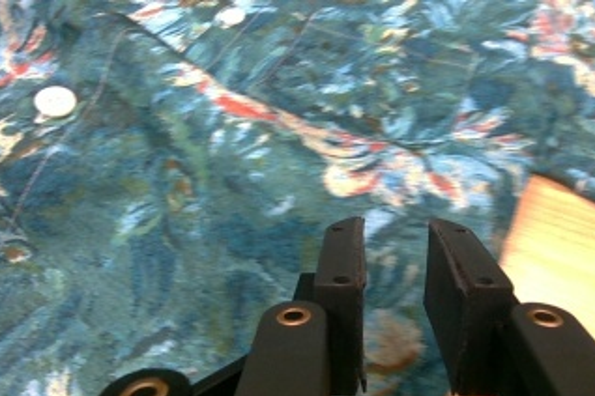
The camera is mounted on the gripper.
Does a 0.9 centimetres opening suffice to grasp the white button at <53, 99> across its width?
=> nope
